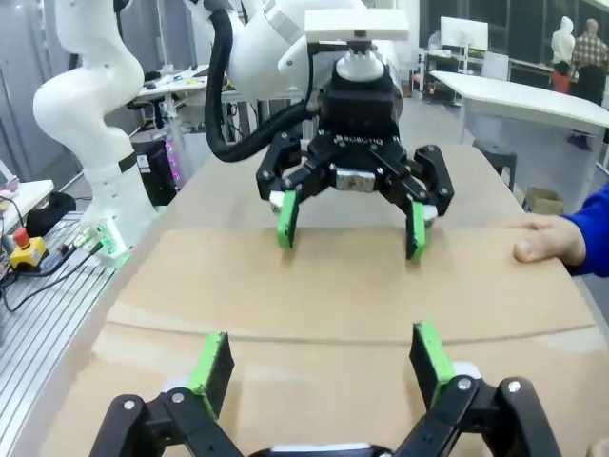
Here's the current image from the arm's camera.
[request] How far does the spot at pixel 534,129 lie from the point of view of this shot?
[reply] 358.4 centimetres.
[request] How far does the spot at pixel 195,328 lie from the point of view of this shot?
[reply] 20.1 centimetres.
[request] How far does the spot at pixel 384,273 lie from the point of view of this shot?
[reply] 23.6 centimetres.
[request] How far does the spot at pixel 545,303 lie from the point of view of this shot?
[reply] 19.6 centimetres.
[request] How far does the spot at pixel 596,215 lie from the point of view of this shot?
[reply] 24.9 centimetres.
